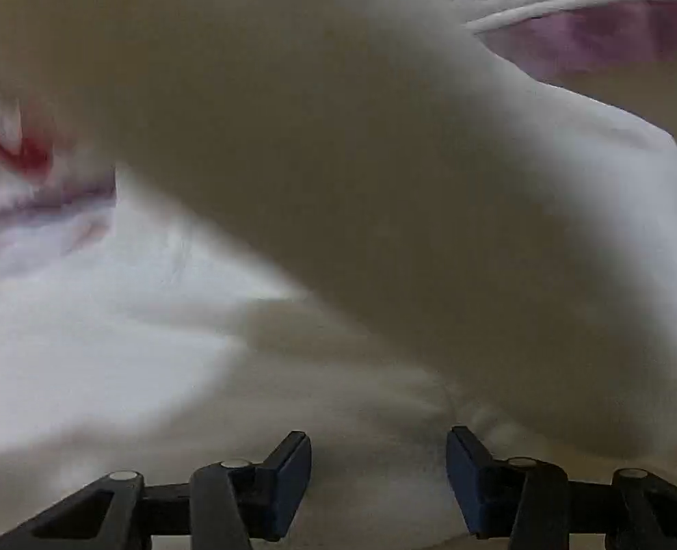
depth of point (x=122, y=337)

approximately 9.2 in

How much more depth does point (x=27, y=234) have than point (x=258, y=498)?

approximately 15.8 in

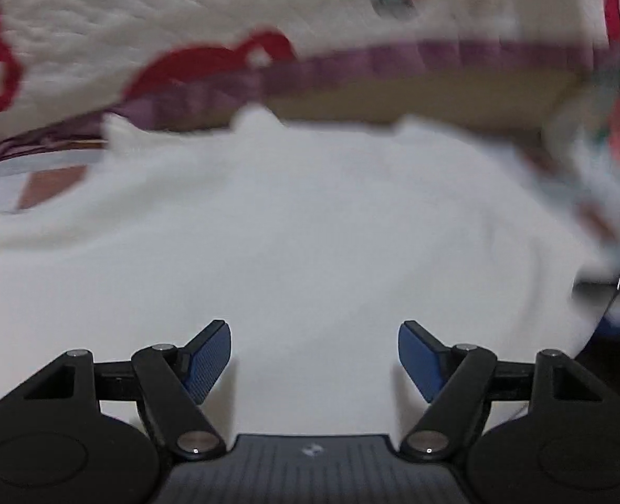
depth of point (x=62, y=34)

approximately 11.6 in

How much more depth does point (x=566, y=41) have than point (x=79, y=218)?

approximately 5.2 in

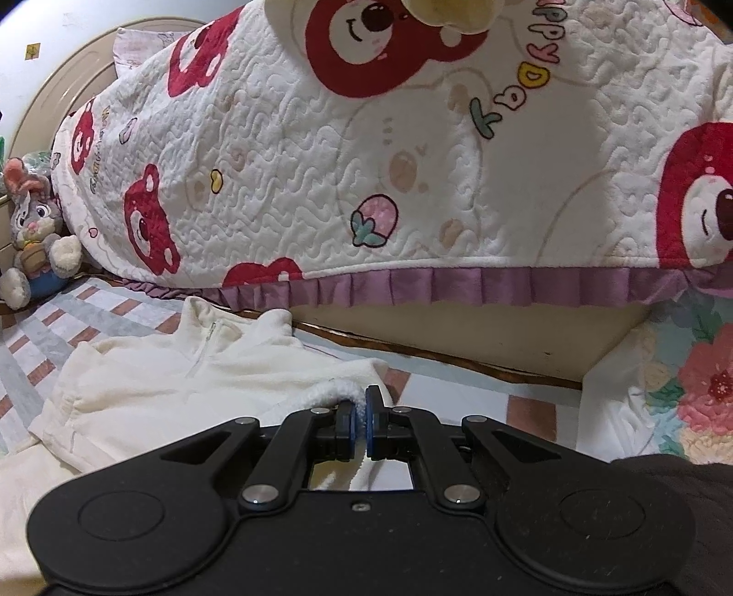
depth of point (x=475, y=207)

approximately 14.1 in

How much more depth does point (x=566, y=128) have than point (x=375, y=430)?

approximately 7.0 in

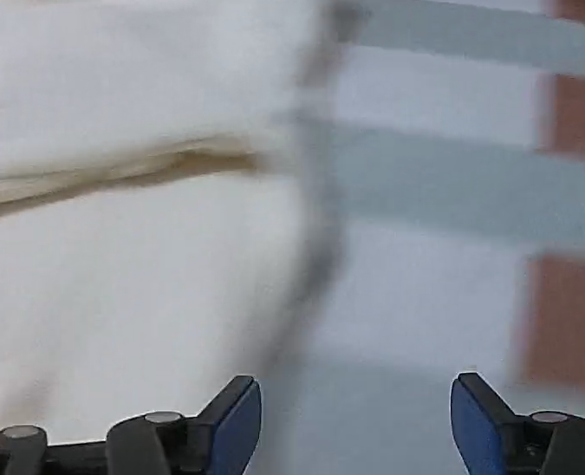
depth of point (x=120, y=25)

approximately 14.5 in

